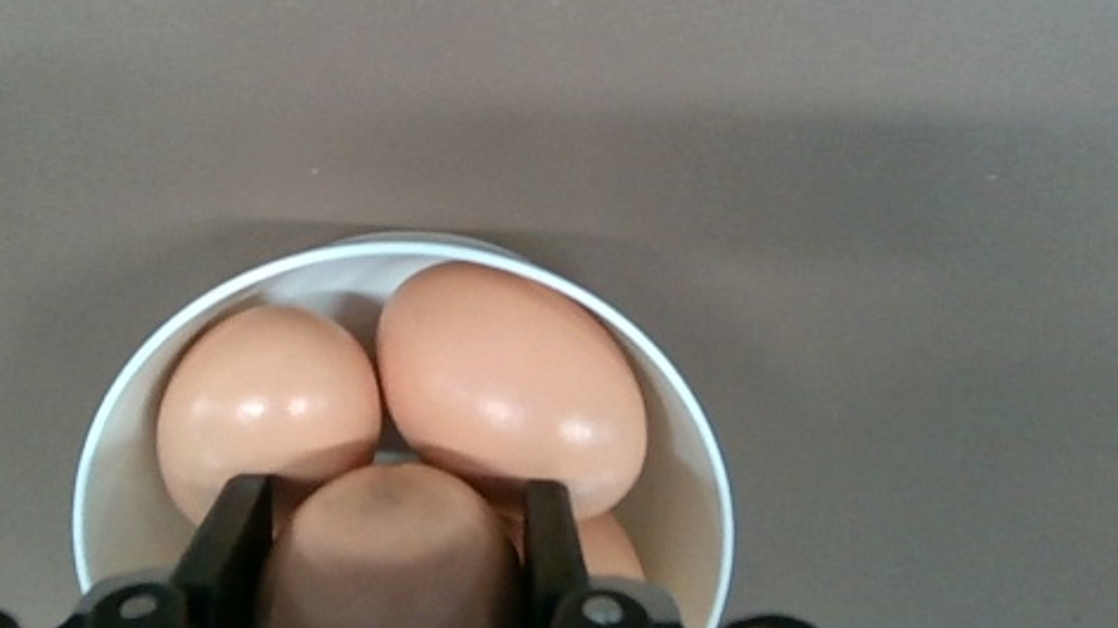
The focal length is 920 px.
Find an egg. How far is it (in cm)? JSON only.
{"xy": [510, 385], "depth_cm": 15.6}
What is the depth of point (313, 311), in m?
0.171
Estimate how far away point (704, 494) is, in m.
0.168
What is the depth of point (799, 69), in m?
0.187
